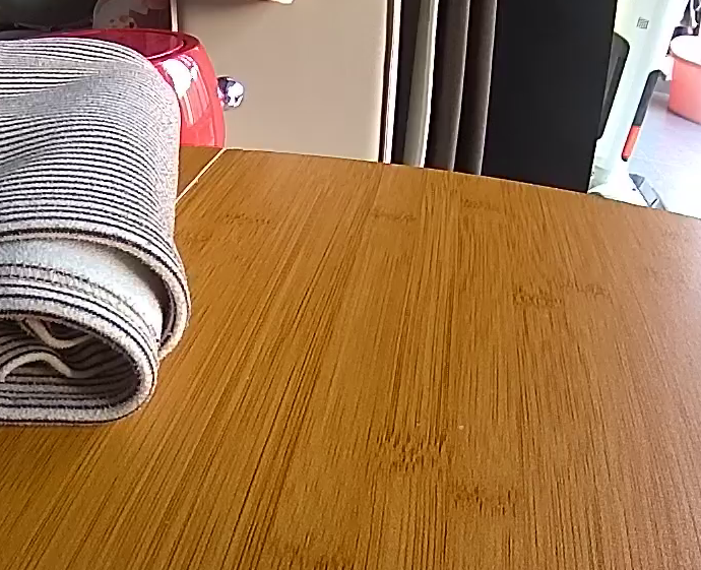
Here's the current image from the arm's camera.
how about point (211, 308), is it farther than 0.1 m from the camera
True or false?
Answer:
true
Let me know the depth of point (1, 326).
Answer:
about 0.197 m
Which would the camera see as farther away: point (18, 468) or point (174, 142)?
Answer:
point (174, 142)
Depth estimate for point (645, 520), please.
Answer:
about 0.188 m
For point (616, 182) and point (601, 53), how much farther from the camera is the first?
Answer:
about 0.427 m
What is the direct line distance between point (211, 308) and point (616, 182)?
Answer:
about 1.618 m
